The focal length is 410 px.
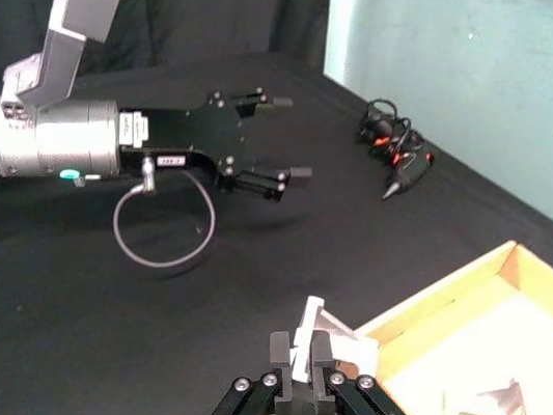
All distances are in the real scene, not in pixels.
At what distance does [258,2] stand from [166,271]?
2.065ft

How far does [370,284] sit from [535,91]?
554 mm

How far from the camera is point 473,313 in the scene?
0.35 m

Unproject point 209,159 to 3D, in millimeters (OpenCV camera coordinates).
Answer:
(-51, -37, 310)

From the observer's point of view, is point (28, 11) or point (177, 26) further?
point (177, 26)

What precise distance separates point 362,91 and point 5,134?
0.94m

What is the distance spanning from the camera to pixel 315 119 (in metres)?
0.60

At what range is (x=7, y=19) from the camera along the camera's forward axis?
647 millimetres

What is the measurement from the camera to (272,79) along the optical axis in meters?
0.70

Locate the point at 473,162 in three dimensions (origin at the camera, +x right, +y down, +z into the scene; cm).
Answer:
(40.6, -9.3, 84.5)

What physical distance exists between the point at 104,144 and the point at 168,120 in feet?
0.17

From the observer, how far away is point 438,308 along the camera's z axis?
0.35 meters

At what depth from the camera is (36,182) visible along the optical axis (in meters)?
0.44

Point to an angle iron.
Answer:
[305,337]

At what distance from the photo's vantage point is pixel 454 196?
0.48 m

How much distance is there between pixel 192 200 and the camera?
1.438 feet

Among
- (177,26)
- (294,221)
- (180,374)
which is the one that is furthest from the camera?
(177,26)

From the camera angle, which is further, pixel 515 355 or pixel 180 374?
pixel 515 355
